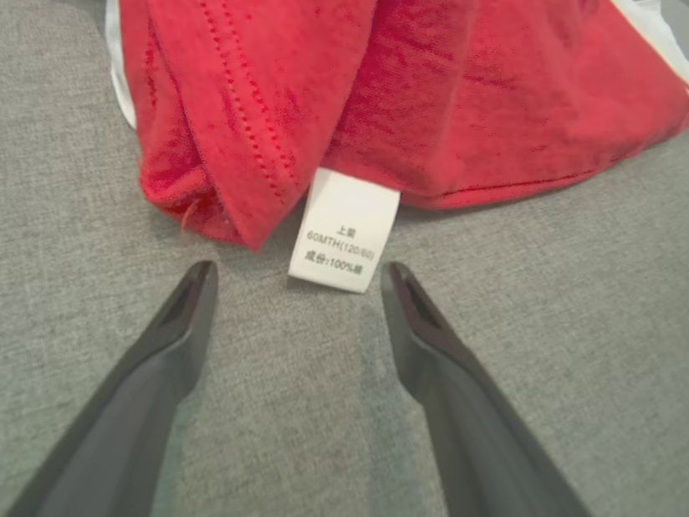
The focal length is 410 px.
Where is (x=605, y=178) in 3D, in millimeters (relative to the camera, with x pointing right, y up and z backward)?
(112, 35, -190)

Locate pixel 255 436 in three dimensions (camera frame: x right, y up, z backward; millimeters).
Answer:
(-21, -42, -95)

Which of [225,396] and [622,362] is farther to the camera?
[622,362]

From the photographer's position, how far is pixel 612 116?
0.571 feet

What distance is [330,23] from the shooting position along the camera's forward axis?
8.5 centimetres

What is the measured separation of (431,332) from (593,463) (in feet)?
0.271

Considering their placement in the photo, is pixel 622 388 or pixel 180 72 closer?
pixel 180 72

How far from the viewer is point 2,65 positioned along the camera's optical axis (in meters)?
0.117

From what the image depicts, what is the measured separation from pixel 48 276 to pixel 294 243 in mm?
66

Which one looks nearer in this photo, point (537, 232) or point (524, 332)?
point (524, 332)

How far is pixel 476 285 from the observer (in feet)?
0.453

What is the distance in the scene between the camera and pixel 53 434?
0.260ft

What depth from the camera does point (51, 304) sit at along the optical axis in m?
0.090

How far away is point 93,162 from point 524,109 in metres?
0.138

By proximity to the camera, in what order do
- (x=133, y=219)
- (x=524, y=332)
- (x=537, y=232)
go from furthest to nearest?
(x=537, y=232)
(x=524, y=332)
(x=133, y=219)

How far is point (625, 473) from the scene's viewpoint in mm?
131

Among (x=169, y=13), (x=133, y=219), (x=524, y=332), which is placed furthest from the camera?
(x=524, y=332)

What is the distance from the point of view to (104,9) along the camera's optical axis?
0.144 m

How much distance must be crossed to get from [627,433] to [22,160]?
0.655 feet

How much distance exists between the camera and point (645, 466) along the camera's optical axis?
13.5 cm

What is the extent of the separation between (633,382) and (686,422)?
0.078 ft

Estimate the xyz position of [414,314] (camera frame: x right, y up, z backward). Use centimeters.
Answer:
(1.4, -1.2, -9.0)

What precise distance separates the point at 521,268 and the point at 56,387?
14.2cm
